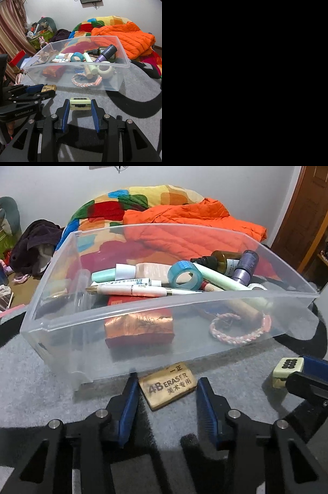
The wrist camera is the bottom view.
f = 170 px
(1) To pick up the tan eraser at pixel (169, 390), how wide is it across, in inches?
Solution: Approx. 1 in
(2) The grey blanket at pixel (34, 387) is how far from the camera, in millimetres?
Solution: Approx. 106 mm
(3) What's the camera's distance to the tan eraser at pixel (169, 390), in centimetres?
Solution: Approx. 12 cm
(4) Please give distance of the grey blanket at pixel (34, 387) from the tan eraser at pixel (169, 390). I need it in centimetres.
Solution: Approx. 12 cm
